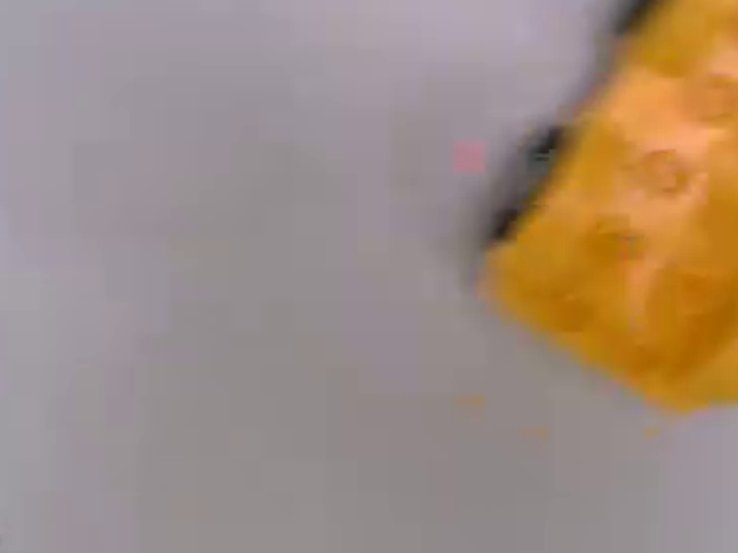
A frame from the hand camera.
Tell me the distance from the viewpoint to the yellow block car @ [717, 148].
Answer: Roughly 14.5 cm.
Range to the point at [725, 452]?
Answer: That's 18.1 cm.
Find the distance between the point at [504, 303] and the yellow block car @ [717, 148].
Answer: They're about 5.3 cm apart.
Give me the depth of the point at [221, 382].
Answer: Depth: 18.7 cm.
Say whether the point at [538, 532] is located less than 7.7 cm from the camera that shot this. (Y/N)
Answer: N
